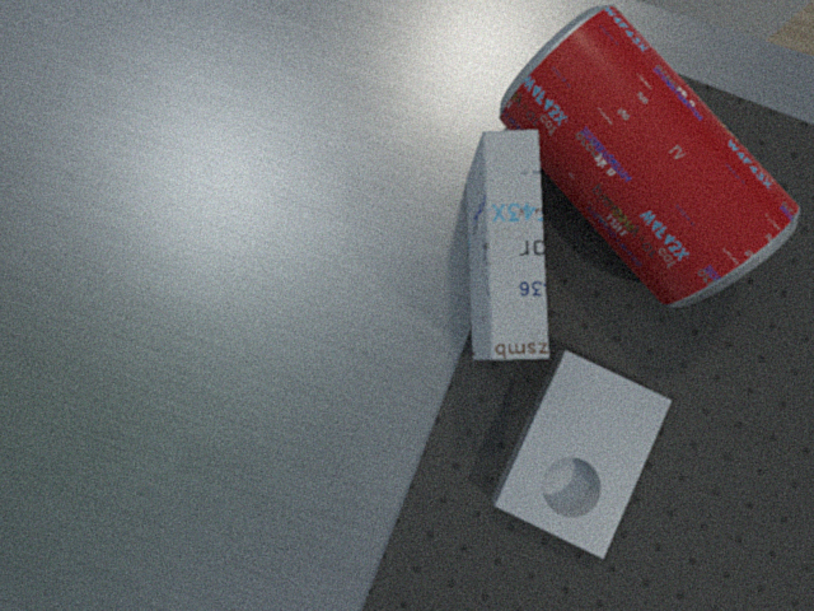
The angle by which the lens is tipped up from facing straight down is 5°.
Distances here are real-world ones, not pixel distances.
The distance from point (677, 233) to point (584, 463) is 116 mm.
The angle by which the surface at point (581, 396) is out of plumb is 90°.
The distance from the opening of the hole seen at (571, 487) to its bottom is 10 mm.
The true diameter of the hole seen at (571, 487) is 27 mm.
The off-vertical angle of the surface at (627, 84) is 89°.
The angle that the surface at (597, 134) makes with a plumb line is 53°.
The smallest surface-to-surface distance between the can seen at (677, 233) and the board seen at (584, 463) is 38 mm.
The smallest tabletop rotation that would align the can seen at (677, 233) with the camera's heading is 42°.
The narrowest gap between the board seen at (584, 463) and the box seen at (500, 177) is 16 mm.
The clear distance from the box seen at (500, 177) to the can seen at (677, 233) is 5 mm.
